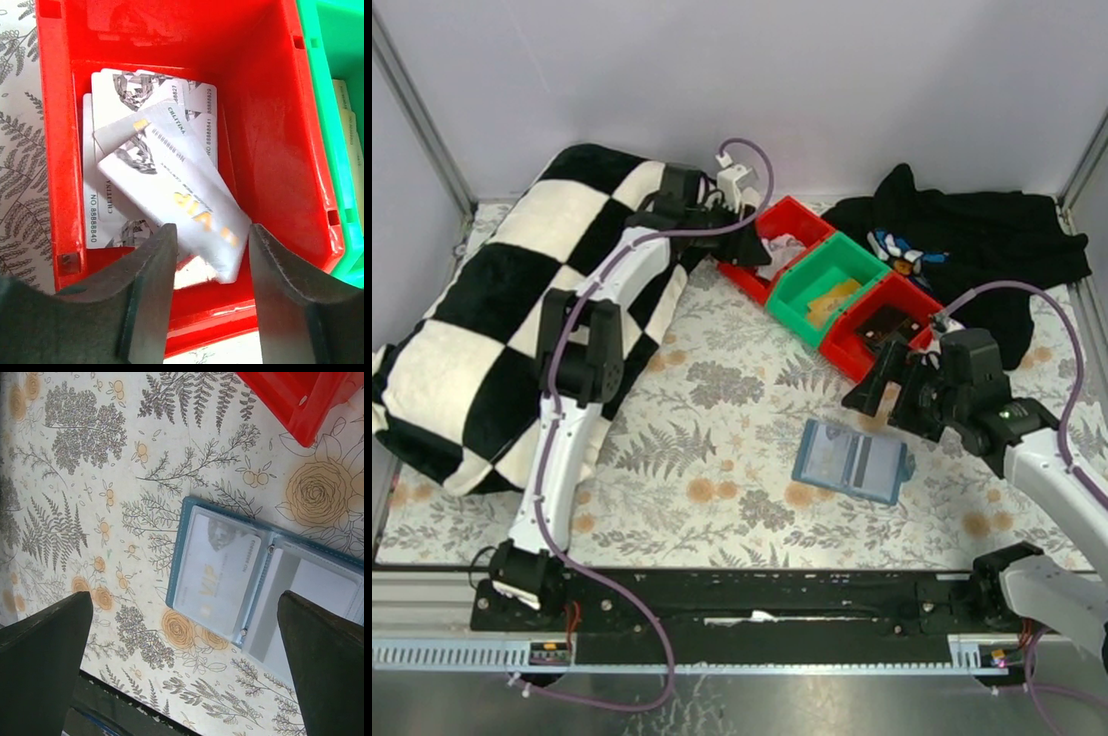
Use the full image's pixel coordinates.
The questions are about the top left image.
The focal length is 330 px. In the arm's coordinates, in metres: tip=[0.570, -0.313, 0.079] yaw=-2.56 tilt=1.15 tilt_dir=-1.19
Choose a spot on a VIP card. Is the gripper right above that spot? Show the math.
VIP card: pixel (177, 182)
Where the gripper would land: (197, 230)
Gap right in the image: about -0.012 m
Gap up in the image: about 0.024 m
Image right, in the arm's axes = (cos(yaw), sin(yaw)) = (cos(-2.56), sin(-2.56)) = (-0.836, -0.549)
Image up, in the arm's axes = (-sin(yaw), cos(yaw)) = (0.549, -0.836)
Move = gap right * image right + gap up * image up = -0.012 * (-0.836, -0.549) + 0.024 * (0.549, -0.836) = (0.023, -0.013) m
New position = tip + move = (0.570, -0.313) + (0.023, -0.013) = (0.593, -0.326) m
Distance to move = sqrt(0.023^2 + (-0.013)^2) = 0.026 m
Lined up (within 0.02 m)? 0.026 >= 0.02, so no
